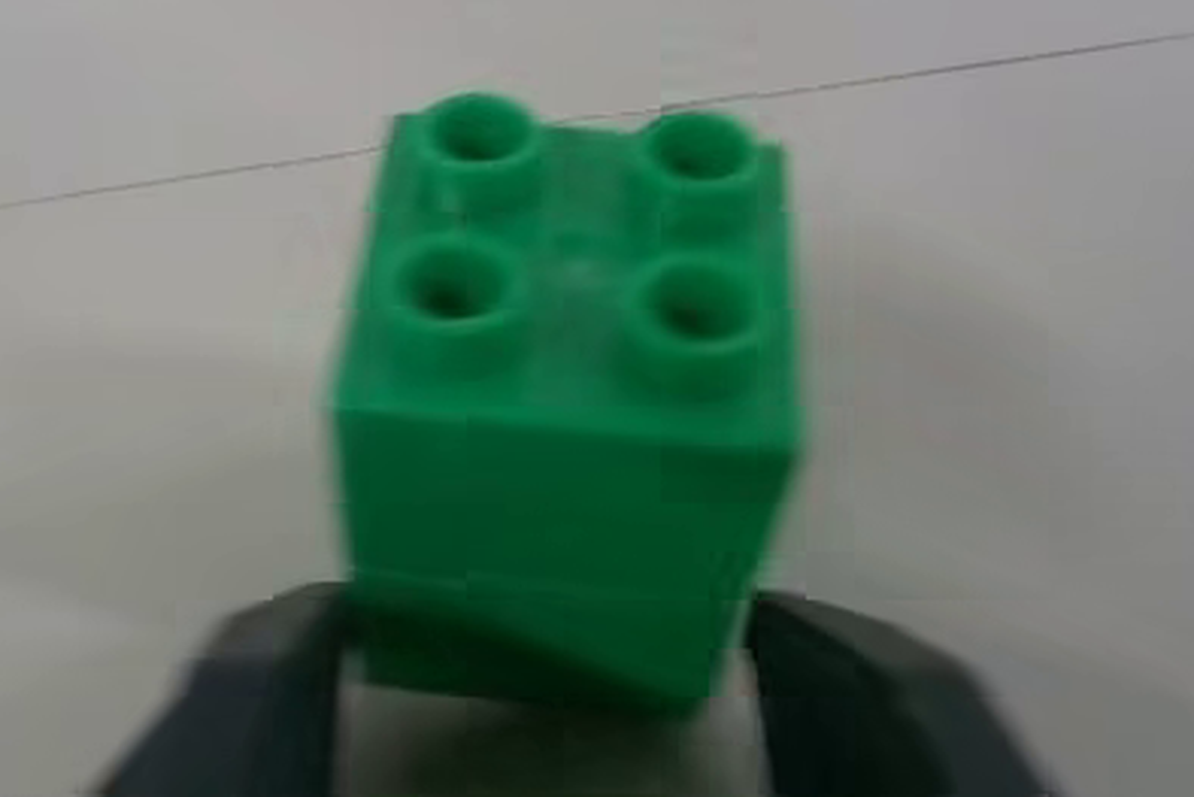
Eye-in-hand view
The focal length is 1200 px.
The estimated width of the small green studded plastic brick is 3.1cm.
